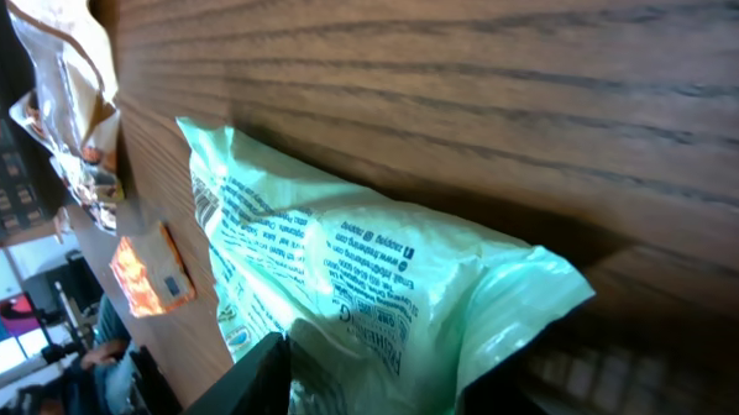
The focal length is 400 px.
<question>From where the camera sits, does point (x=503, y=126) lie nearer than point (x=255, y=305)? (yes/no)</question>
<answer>Yes.</answer>
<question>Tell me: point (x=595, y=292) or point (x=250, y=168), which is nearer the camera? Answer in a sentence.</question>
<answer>That's point (x=595, y=292).</answer>
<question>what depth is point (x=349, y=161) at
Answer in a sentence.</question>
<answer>Point (x=349, y=161) sits about 4.1 inches away.</answer>
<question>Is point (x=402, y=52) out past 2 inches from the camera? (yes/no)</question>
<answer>Yes.</answer>
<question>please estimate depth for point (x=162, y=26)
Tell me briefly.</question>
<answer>Estimated at 6.4 inches.</answer>
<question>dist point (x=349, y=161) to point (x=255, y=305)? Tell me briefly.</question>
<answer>Somewhere around 1.9 inches.</answer>
